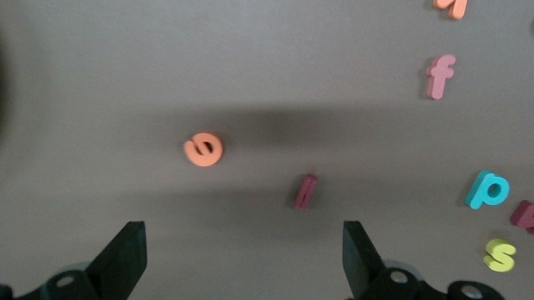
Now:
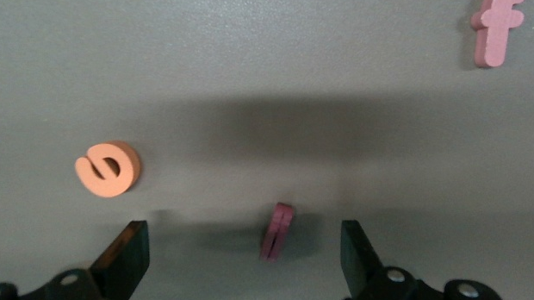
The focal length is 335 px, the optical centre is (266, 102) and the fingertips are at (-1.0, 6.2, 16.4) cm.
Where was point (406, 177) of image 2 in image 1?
[384, 160]
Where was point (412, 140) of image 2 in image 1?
[388, 138]
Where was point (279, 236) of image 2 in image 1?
[308, 194]
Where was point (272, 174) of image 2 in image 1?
[305, 156]
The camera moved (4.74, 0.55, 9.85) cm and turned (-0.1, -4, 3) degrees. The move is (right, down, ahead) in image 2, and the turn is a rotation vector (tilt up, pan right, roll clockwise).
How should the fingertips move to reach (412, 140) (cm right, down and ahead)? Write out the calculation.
Same point in image 1: (388, 138)
Lens distortion: small
With the camera's turn undone = (388, 138) rotated by (0.1, 4, -3) degrees = (417, 131)
Parallax in y = 131 − 140 = -9 px, too small to triangulate
Depth ≈ 15.3 cm
Right of the camera = (x − centre x) × depth / focal length = (412 − 266) × 15.3 / 335 = 6.7 cm
Down from the camera = (y − centre y) × depth / focal length = (140 − 102) × 15.3 / 335 = 1.7 cm
Offset = (right, down, depth) − fingertips = (6.7, 1.7, 15.3) − (-1.0, 6.2, 16.4) = (7.7, -4.5, -1.1) cm
Between the fingers? no
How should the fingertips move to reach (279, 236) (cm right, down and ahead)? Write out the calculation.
Same point in image 1: (308, 194)
Lens distortion: small
With the camera's turn undone = (308, 194) rotated by (0.1, 4, -3) degrees = (337, 191)
Parallax in x = 337 − 279 = 58 px
Pixels from centre = 337 − 266 = 71 px
Depth = (focal length × move right − pixels from centre × move ahead) / parallax = (335 × 4.74 − 71 × 9.85) / 58 = (1587.9 − 699.35) / 58 = 888.55 / 58 = 15.3 cm
Right of the camera = (x − centre x) × depth / focal length = (279 − 266) × 15.3 / 335 = 0.6 cm
Down from the camera = (y − centre y) × depth / focal length = (236 − 102) × 15.3 / 335 = 6.1 cm
Offset = (right, down, depth) − fingertips = (0.6, 6.1, 15.3) − (-1.0, 6.2, 16.4) = (1.6, -0.1, -1.1) cm
Between the fingers? yes
